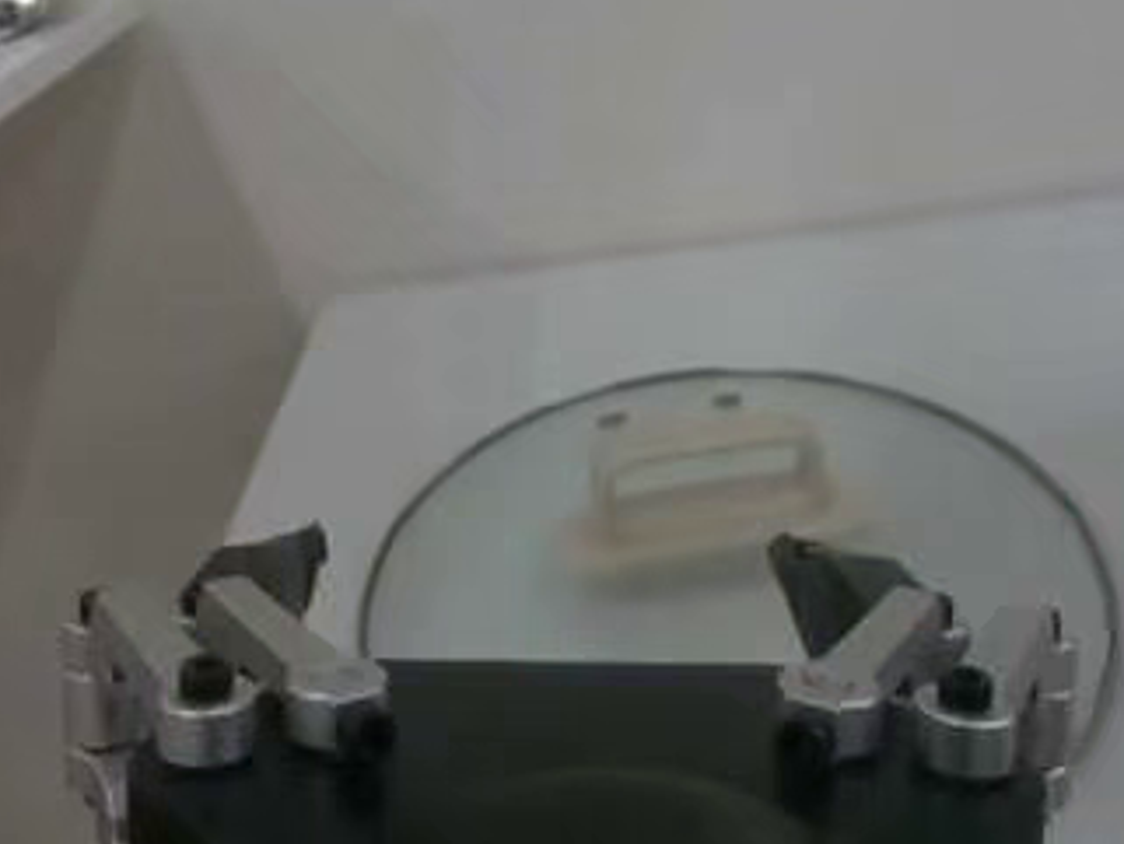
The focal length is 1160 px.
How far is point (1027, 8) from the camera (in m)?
0.64
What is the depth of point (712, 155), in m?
0.69
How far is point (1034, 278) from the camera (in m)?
0.61
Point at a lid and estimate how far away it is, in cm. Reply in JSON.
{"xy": [579, 551], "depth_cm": 42.9}
